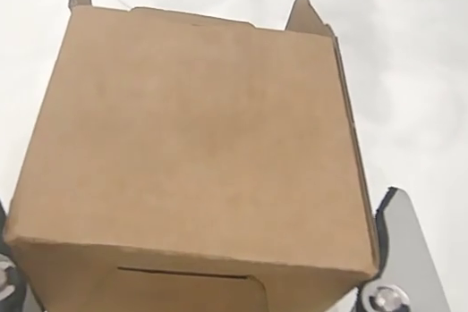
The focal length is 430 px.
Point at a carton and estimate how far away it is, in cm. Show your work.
Location: (192, 123)
Opposite edges: (18, 181), (363, 168)
Apparent size = sqrt((363 - 18)^2 + (181 - 168)^2) = 345 px
Real size: about 8.3 cm
Depth = focal length * real size / apparent size = 430 * 8.3 / 345 = 10.3 cm
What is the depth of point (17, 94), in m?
0.21
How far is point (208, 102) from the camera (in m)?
0.11
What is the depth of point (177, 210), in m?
0.10
